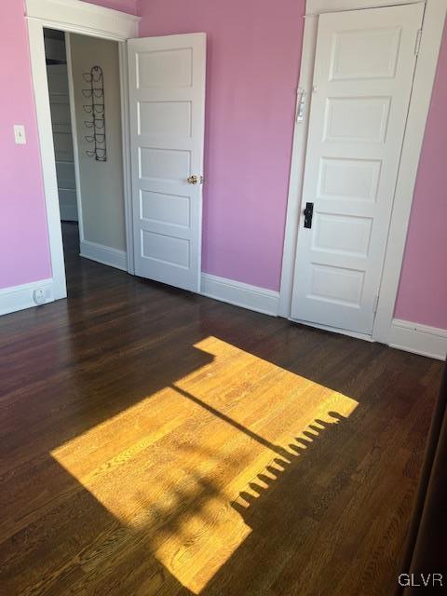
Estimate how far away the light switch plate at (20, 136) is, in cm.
334.2
